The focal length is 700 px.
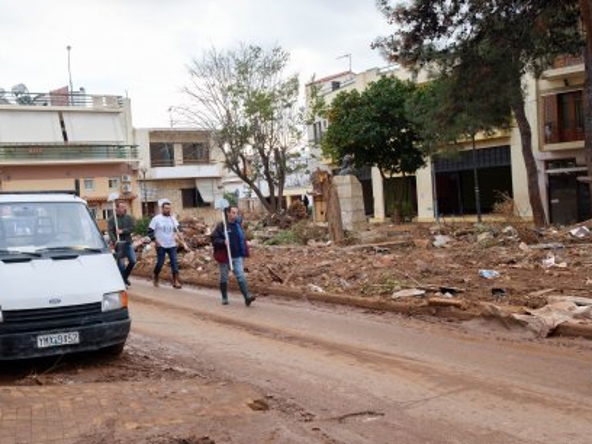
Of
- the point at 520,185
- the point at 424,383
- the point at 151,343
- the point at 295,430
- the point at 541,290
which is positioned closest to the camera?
the point at 295,430

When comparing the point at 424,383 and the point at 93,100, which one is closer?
the point at 424,383

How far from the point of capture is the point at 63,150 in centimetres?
4411

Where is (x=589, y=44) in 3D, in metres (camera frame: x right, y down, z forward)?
(8.79, -5.34, 21.63)

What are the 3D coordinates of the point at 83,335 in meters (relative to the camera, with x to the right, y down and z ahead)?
(-2.21, 1.19, 7.12)

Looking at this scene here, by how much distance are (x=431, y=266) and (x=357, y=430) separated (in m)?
8.88

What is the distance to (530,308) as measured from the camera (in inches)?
393

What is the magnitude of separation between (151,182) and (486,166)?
25.9m

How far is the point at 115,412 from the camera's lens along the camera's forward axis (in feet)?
17.9

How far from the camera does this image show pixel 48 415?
5347 millimetres

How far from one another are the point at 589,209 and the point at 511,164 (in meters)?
4.80

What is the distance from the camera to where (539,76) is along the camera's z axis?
25.4 metres

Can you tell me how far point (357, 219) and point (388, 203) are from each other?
22.4 metres

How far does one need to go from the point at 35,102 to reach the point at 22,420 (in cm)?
4284

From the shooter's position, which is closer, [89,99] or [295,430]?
[295,430]

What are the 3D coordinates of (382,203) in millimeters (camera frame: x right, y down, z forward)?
(5488, -1159, 45109)

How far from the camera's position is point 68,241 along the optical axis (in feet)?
26.2

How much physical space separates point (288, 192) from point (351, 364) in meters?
49.0

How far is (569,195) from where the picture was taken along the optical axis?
35.4 meters

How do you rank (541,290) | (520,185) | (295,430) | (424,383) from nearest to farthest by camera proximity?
(295,430) → (424,383) → (541,290) → (520,185)

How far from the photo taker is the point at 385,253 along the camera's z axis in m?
17.5

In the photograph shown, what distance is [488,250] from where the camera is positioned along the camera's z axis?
16134 mm
